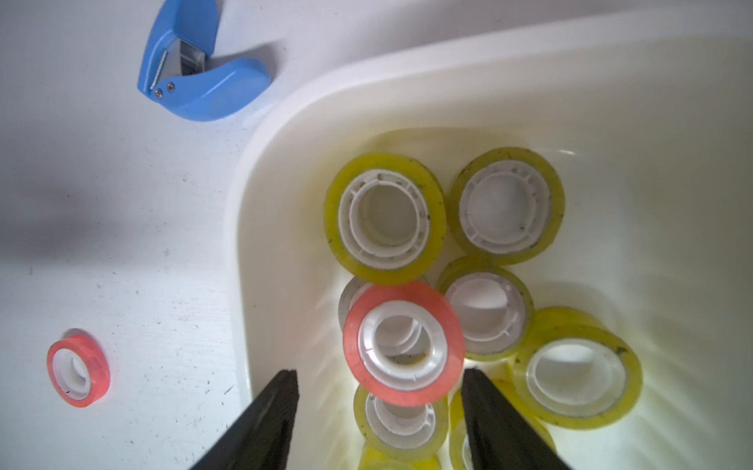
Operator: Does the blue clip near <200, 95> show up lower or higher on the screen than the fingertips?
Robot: In the shot, the blue clip near <200, 95> appears higher than the fingertips.
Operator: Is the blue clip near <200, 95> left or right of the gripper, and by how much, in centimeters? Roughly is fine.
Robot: Looks like 9cm left.
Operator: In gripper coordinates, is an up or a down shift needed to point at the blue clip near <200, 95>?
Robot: It's up.
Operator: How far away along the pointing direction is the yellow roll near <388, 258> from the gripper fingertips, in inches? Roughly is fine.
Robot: I'd say 1in.
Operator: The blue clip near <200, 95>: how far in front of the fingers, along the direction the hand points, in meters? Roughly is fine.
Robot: Approx. 0.08m.
